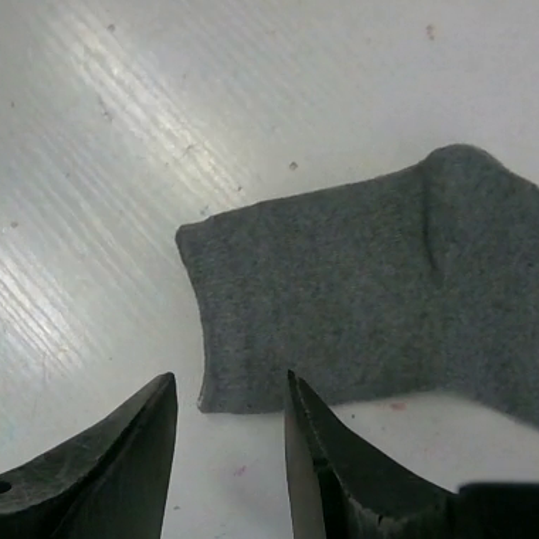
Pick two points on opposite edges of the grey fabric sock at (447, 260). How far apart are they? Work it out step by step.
Real size ~ 9.7 cm
Endpoints: (429, 389), (464, 146)
Size in pixels = sqrt((464 - 429)**2 + (389 - 146)**2) = 246 px
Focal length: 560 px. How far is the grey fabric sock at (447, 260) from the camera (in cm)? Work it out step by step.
Depth = focal length * real size / size in pixels = 560 * 9.7 / 246 = 22.1 cm
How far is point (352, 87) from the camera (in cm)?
21.9
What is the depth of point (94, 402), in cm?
22.0
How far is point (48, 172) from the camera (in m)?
0.22
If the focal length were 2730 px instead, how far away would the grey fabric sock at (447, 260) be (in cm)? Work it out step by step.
Depth = focal length * real size / size in pixels = 2730 * 9.7 / 246 = 107.6 cm
